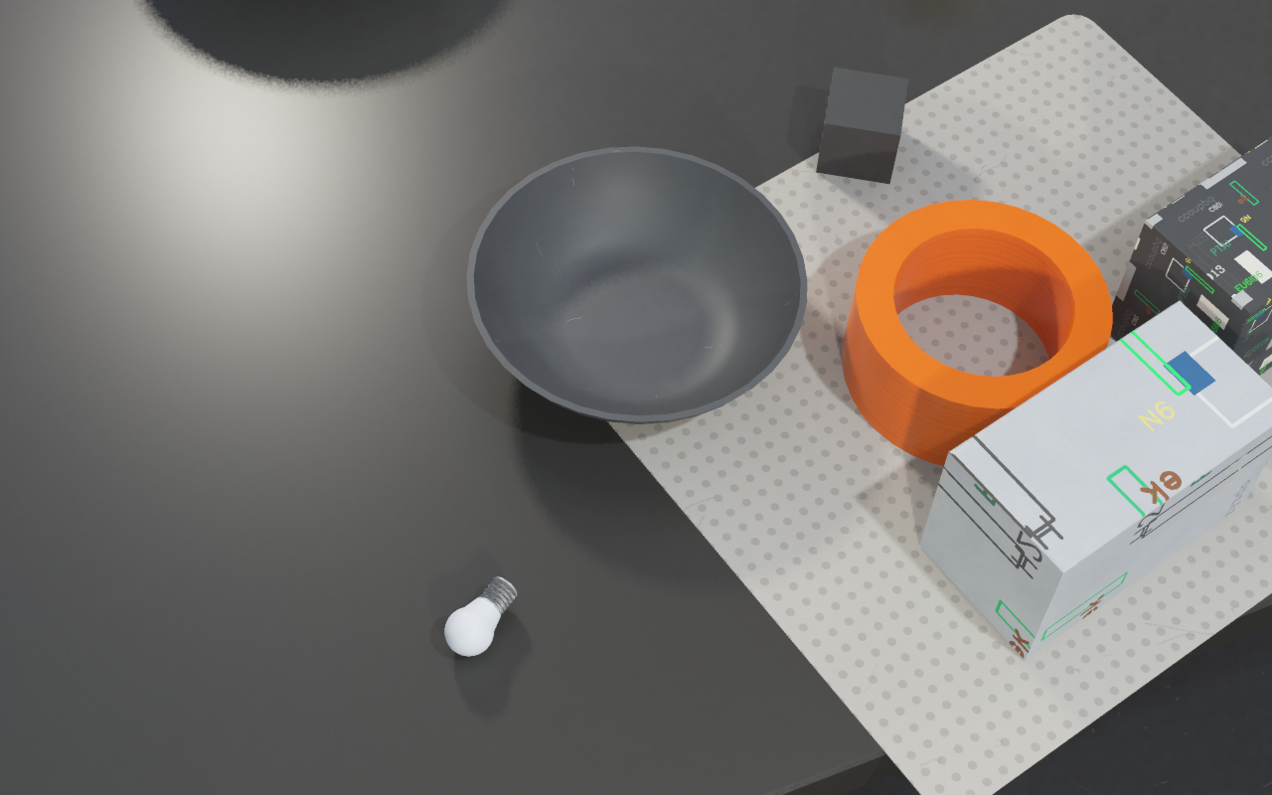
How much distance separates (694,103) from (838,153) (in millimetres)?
78

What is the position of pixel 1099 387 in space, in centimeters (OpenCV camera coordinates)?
(18.2, -0.4, 83.3)

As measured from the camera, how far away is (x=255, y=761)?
31.99 inches

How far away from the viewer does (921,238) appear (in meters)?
0.904

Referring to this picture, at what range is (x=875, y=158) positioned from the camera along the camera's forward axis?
38.10 inches

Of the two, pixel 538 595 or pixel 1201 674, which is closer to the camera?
pixel 538 595

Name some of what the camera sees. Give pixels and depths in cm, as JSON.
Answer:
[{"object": "bulb", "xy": [479, 619], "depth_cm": 82.9}, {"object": "box", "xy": [1100, 478], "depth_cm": 81.0}]

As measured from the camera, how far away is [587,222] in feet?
3.094

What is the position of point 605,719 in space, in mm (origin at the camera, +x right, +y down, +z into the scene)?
(-12, 126, 828)

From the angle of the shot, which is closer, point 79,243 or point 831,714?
point 831,714

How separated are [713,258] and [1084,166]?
188 mm

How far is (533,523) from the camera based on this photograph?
875 mm

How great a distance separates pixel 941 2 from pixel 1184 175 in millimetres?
149

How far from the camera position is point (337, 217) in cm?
95.8

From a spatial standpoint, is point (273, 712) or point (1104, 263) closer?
point (273, 712)

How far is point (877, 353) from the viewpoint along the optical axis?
0.871 m

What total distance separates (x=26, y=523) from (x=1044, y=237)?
44.1cm

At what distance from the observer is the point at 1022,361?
92.9 cm
